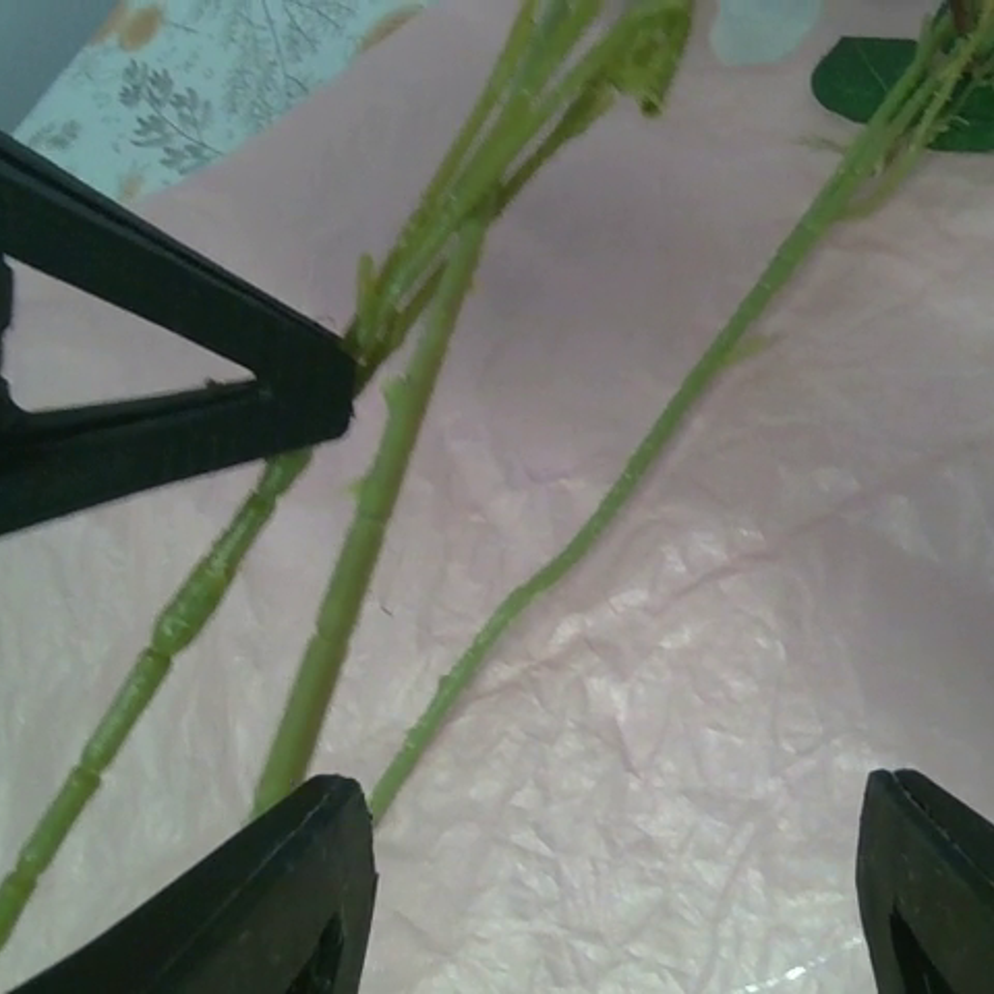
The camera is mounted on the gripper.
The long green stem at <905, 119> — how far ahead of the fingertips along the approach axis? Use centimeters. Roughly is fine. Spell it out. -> Nineteen centimetres
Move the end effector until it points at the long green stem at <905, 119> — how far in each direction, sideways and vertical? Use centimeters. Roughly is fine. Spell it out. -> Right seven centimetres and up six centimetres
